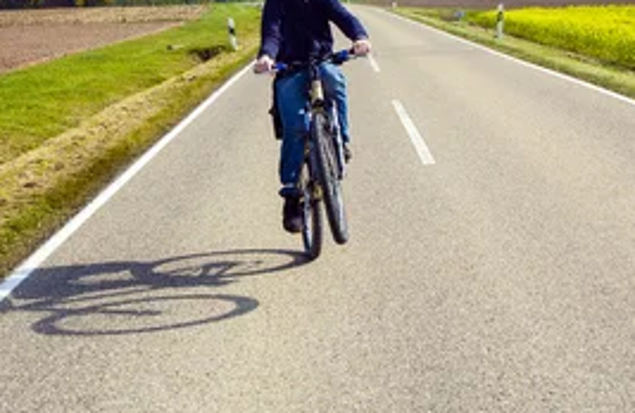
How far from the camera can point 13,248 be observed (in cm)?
702

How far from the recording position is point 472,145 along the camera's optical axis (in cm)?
1038

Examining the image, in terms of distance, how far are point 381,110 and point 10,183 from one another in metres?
6.00

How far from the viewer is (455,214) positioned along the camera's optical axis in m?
7.37

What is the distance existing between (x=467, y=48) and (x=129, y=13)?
188 feet

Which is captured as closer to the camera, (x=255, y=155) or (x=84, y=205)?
(x=84, y=205)

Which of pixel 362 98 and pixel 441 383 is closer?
pixel 441 383

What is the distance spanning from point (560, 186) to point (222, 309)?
3.93 m

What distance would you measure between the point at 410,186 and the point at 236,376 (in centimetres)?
429

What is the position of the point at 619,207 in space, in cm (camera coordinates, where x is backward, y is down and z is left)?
(-741, 0, -240)

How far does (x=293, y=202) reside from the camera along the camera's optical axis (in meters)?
6.52

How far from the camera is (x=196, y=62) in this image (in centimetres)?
2621

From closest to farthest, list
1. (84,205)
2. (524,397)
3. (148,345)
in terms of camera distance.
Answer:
(524,397)
(148,345)
(84,205)

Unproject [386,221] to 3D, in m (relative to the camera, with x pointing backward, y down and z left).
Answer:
(-7.29, 0.11, -0.54)

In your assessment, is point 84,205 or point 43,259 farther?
point 84,205

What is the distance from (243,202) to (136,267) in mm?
1934

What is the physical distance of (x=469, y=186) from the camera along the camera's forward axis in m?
8.37

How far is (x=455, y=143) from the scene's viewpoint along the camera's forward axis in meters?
10.6

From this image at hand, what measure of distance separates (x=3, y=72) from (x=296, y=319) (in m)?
21.2

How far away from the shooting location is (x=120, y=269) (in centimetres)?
630

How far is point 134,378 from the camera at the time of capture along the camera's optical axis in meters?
4.53

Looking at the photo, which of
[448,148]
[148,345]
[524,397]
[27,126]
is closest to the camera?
[524,397]

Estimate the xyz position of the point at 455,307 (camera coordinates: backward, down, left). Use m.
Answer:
(-5.28, 0.56, -0.77)
